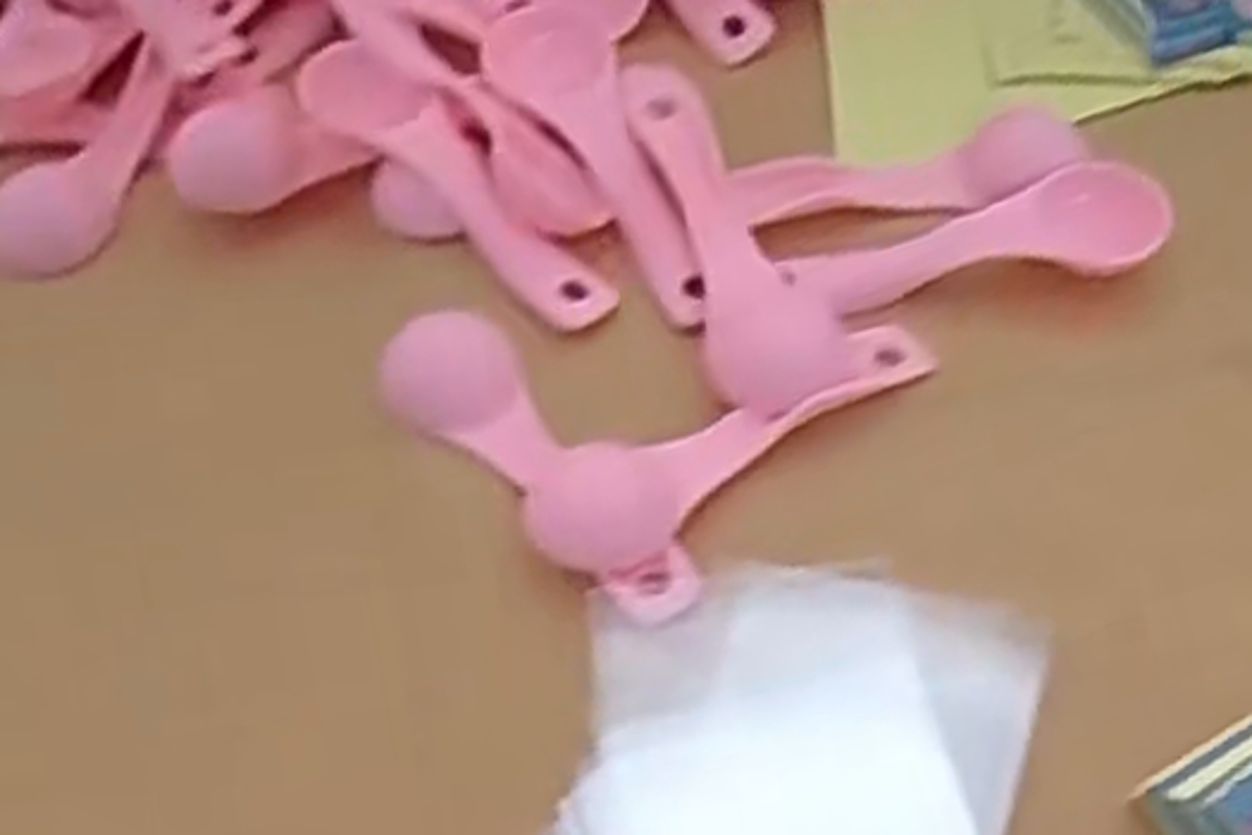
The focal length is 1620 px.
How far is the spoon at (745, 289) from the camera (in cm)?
42.8
